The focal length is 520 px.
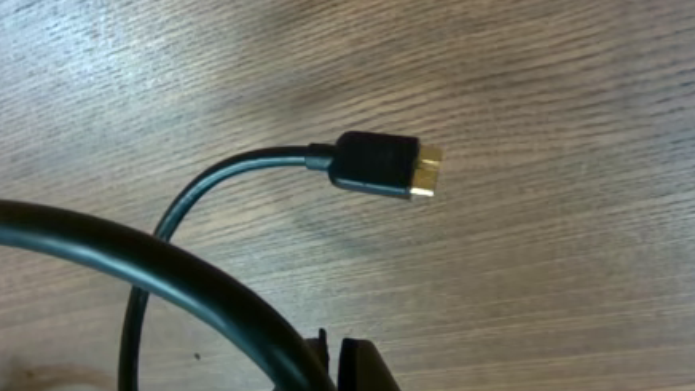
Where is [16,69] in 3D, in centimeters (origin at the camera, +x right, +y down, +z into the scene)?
(-12.2, -4.7, 18.6)

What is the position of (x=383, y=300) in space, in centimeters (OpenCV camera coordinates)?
(1.5, 4.3, 21.7)

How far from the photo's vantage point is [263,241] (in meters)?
0.21

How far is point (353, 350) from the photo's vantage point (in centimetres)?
8.5

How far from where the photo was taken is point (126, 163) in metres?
0.20

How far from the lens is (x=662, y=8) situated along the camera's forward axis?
0.493 feet

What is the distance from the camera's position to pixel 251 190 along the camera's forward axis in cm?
19.9

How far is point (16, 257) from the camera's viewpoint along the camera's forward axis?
232mm

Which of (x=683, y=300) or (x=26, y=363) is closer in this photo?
(x=683, y=300)

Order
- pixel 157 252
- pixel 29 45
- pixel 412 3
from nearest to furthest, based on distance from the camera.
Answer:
pixel 157 252 < pixel 412 3 < pixel 29 45

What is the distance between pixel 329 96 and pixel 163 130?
0.07 m

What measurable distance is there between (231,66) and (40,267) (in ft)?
0.45

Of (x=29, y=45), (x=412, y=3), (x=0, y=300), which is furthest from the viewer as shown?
(x=0, y=300)

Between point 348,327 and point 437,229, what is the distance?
2.50 inches

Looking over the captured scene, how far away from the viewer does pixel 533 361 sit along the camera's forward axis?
222 mm

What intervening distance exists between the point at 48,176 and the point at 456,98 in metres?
0.16

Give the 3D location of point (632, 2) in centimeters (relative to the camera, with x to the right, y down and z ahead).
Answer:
(8.4, -5.7, 15.1)

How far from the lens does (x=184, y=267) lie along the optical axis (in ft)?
0.21

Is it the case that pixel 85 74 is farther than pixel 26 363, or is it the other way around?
pixel 26 363

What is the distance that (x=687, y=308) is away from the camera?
20.0 cm

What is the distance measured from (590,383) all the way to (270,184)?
6.30 inches
